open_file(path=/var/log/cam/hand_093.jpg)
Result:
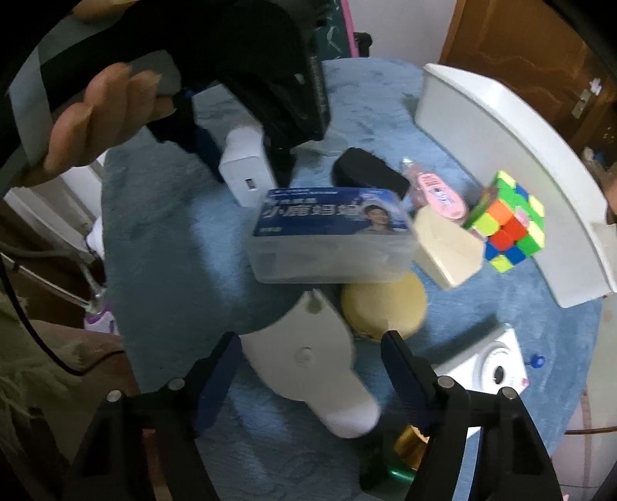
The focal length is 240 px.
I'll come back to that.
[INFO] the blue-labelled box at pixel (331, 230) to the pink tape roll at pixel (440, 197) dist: 5 inches.
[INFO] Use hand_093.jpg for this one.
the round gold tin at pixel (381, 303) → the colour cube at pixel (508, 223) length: 5 inches.
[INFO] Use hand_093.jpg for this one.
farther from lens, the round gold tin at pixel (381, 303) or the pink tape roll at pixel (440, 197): The pink tape roll.
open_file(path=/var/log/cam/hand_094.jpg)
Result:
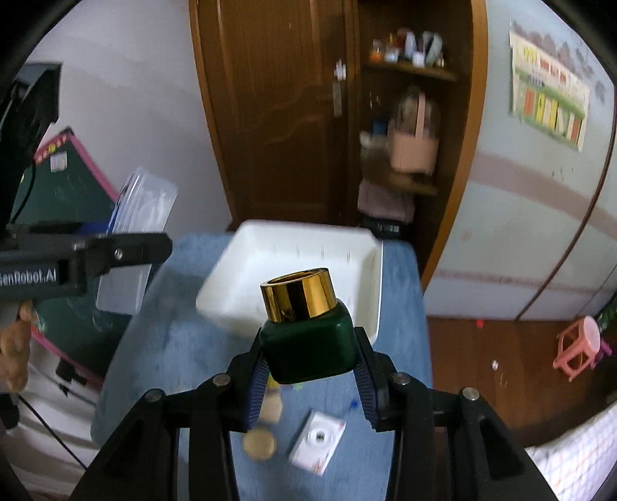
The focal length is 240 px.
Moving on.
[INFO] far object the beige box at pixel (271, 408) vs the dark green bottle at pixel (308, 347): The beige box.
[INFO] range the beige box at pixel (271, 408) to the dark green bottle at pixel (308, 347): 12 inches.
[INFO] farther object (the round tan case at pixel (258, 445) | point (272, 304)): The round tan case at pixel (258, 445).
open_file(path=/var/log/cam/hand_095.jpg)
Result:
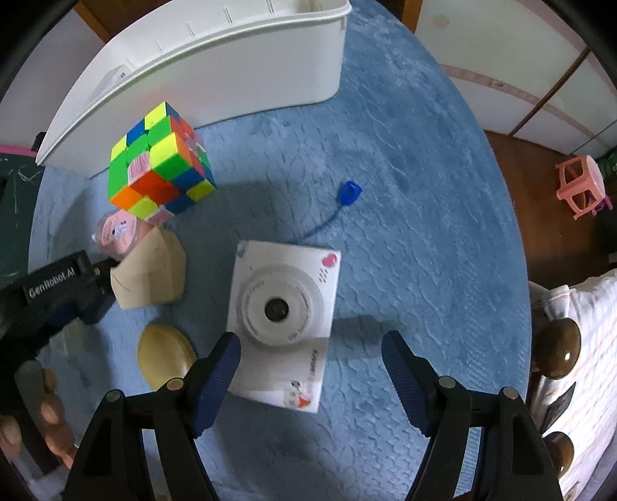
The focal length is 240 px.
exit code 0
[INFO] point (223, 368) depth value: 4 inches.
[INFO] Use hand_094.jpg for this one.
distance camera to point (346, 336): 3 inches.
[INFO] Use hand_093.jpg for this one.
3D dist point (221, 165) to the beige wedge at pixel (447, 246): 6 inches.
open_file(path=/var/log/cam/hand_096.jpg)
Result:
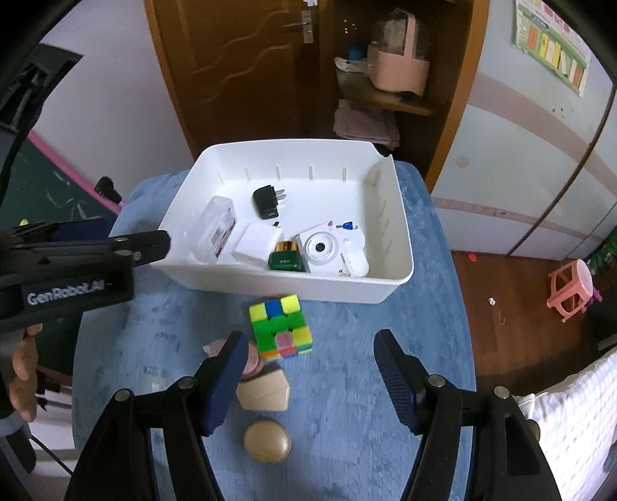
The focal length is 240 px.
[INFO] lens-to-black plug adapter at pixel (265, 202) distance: 14 inches.
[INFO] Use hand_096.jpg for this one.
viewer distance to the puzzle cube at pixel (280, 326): 9 inches.
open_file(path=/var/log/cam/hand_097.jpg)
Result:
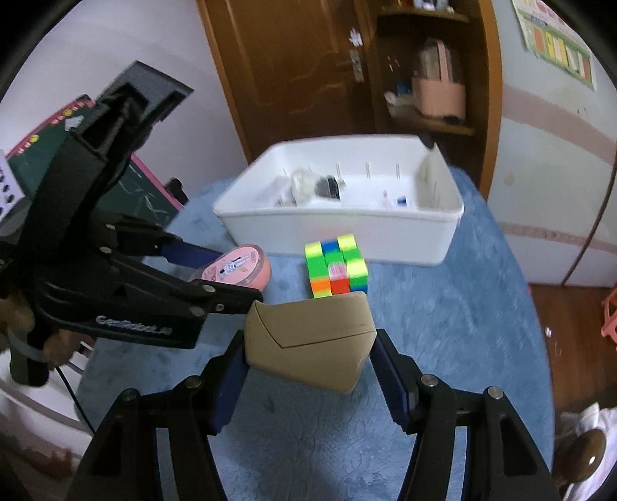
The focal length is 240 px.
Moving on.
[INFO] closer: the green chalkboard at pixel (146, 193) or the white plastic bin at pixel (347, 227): The white plastic bin.
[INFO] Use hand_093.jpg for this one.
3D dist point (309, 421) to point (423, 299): 4 inches.
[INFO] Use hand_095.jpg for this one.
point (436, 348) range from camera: 5 inches.
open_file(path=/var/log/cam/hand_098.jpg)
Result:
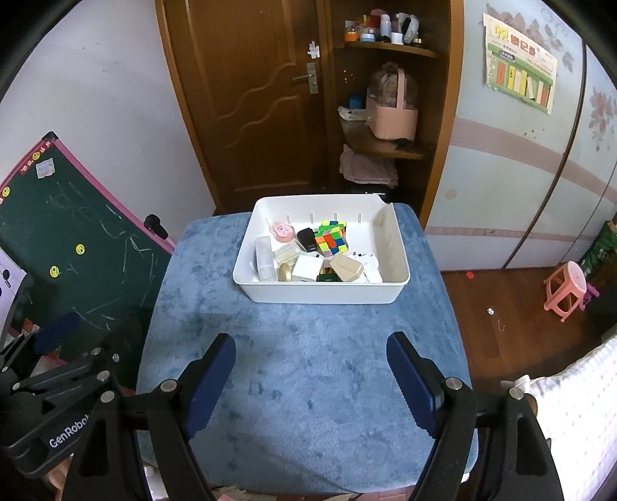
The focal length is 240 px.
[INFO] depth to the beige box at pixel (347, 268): 17 inches.
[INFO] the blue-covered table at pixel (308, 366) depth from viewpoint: 15 inches.
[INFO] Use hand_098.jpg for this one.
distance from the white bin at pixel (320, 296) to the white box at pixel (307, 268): 3 inches.
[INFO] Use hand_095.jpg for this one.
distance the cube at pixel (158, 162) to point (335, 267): 4 inches.
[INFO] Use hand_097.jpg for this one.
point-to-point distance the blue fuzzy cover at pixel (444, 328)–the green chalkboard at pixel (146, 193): 30 inches.
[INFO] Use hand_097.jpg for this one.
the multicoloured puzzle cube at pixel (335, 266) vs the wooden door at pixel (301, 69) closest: The multicoloured puzzle cube.
